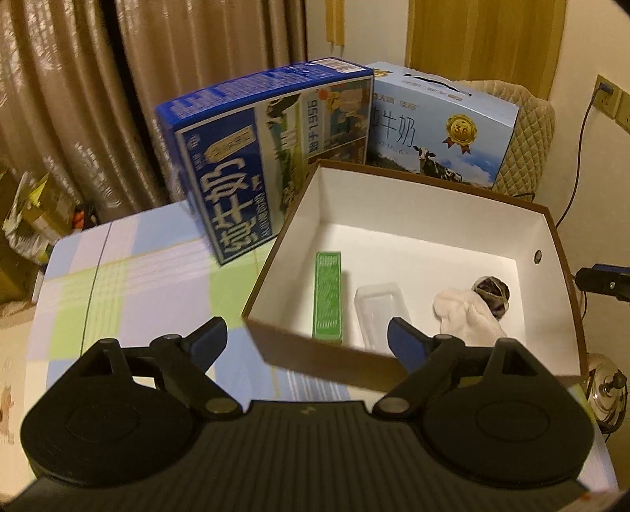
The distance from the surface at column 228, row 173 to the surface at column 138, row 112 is 117.0 cm.
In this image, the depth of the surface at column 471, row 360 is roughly 8.1 cm.
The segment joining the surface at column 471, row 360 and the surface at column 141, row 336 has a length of 39.0 cm.
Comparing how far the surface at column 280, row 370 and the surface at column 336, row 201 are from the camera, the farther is the surface at column 336, row 201.
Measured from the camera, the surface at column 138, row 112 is 108.9 cm away.
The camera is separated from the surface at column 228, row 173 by 32.2 cm.
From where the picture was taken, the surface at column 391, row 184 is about 37.6 cm away.
